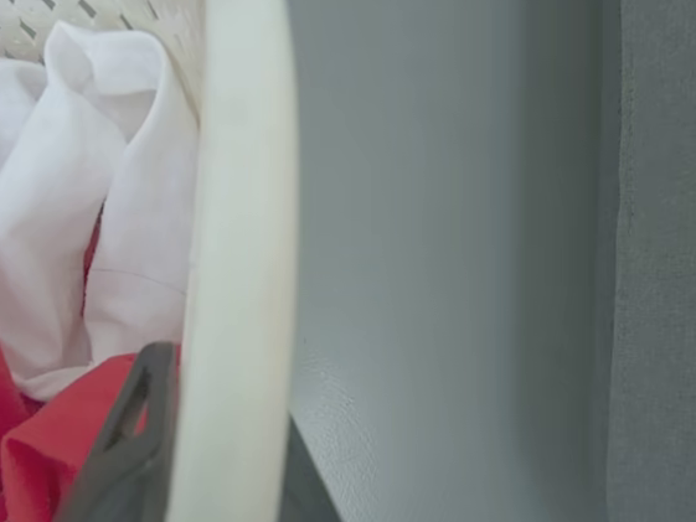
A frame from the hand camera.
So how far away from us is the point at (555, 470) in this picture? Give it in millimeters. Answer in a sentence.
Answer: The z-distance from the camera to the point at (555, 470) is 194 millimeters.
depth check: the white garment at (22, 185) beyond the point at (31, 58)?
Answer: Nope
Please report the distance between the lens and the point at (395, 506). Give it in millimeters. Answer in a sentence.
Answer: The estimated depth of the point at (395, 506) from the camera is 192 millimeters.
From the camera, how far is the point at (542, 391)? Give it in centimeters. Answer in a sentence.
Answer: From the viewpoint of this photo, the point at (542, 391) is 20.0 centimeters away.
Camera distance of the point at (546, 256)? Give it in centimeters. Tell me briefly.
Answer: The point at (546, 256) sits 20.7 centimeters from the camera.
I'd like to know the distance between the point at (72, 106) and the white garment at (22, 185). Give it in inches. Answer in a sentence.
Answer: The actual distance between the point at (72, 106) and the white garment at (22, 185) is close to 0.9 inches.
